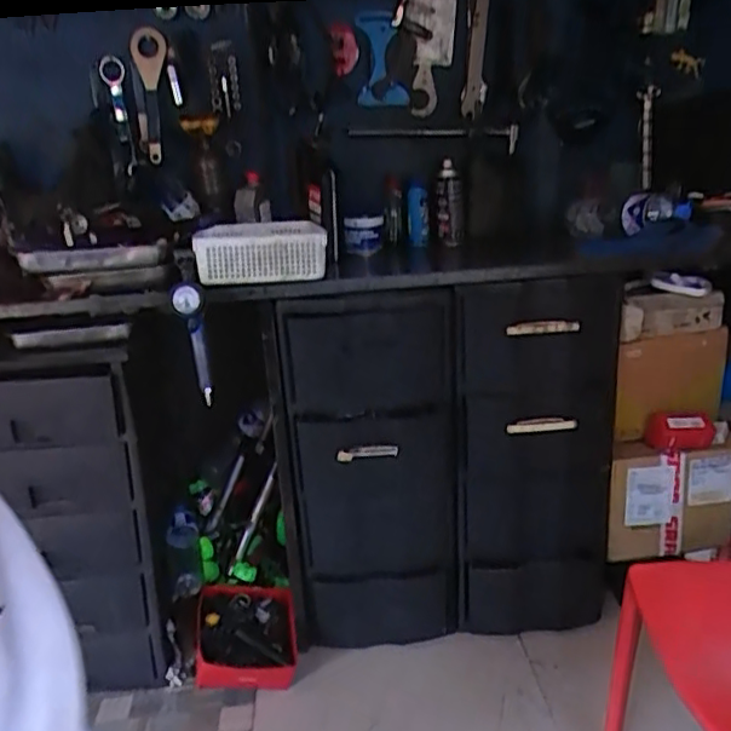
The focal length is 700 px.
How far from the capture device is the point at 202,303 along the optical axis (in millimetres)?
1220

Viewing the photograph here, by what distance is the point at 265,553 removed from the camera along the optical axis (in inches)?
67.80

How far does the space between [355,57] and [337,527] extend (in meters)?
1.008

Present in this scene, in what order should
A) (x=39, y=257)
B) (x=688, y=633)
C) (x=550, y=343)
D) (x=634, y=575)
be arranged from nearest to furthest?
(x=688, y=633)
(x=634, y=575)
(x=39, y=257)
(x=550, y=343)

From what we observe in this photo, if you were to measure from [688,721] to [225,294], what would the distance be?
3.634 feet

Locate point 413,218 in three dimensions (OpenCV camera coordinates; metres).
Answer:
(0.107, -0.328, 1.553)

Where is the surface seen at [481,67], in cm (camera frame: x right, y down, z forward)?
(24.7, -63.8, 149.0)

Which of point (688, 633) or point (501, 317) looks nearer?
point (688, 633)

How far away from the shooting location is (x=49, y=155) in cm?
146.7

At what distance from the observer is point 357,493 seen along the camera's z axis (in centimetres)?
137.6

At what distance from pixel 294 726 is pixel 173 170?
3.915 ft

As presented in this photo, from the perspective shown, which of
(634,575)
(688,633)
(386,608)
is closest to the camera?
(688,633)

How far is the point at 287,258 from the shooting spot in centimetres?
125.9

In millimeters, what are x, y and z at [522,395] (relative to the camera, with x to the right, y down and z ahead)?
(305, 58, 1356)

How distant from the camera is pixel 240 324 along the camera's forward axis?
1.350 meters

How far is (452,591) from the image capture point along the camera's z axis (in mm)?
1508

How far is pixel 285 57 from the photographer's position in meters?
1.346

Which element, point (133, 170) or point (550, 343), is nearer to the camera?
point (550, 343)

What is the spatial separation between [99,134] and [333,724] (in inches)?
50.37

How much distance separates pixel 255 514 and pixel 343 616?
33.2cm

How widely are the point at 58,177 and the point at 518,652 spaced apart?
140.2 centimetres

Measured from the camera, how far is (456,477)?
4.618ft

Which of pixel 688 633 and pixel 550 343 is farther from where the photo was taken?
pixel 550 343
